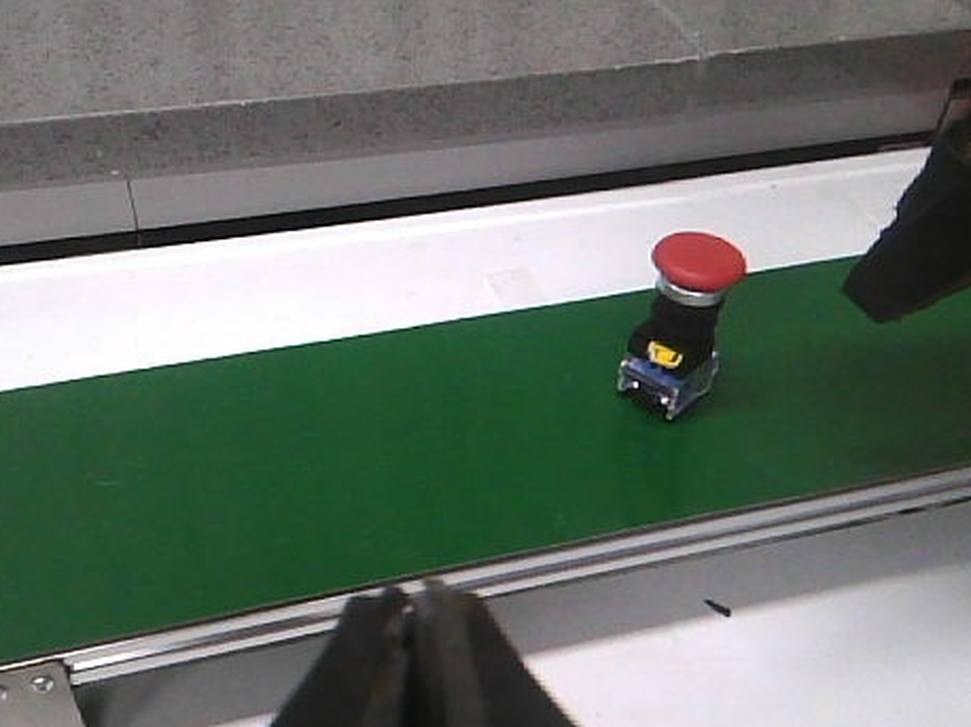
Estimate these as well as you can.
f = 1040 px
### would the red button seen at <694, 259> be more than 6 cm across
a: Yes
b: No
b: No

